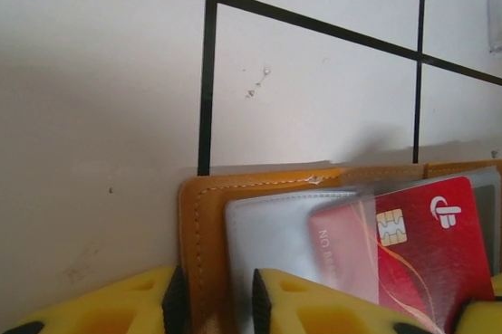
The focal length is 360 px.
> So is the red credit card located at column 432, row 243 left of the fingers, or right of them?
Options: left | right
right
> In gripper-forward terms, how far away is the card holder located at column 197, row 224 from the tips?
0.6 cm.
